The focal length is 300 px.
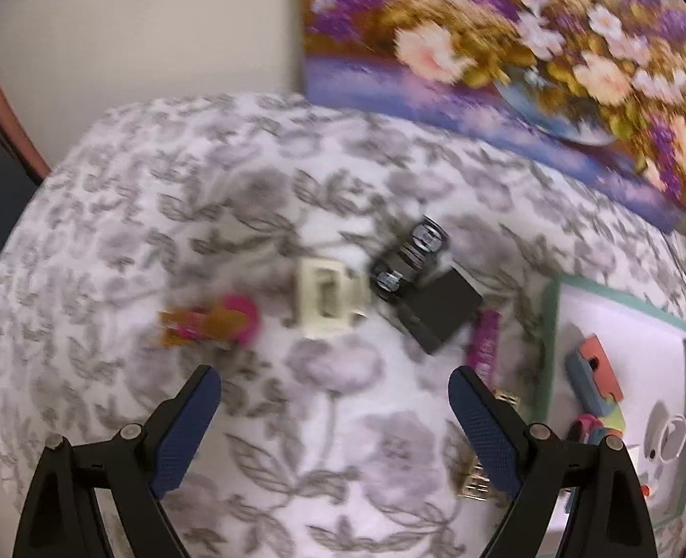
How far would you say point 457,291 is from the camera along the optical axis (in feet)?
0.672

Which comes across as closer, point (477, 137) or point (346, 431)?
point (346, 431)

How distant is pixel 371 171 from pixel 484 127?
0.161m

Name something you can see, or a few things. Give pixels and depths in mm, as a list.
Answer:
- cream switch plate (329, 300): 211 mm
- purple tube (484, 344): 202 mm
- black box (438, 310): 197 mm

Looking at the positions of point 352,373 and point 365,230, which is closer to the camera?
point 352,373

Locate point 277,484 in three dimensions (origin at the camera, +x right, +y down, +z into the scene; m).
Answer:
(-0.045, 0.143, 0.172)

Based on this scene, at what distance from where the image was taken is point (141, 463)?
56mm

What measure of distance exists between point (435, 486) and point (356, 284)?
0.520ft

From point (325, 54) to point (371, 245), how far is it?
0.250 metres

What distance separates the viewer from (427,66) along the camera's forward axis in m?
0.269

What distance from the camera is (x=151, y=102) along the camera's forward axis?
16.30 inches

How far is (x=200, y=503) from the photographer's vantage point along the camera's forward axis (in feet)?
0.527

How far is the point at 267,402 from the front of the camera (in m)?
0.199

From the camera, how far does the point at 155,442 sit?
6.2 centimetres

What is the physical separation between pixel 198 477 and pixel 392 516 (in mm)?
144

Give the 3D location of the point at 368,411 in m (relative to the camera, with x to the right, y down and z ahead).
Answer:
(0.018, 0.092, 0.195)

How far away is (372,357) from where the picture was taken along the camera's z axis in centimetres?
21.3

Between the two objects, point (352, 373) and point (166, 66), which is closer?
point (352, 373)
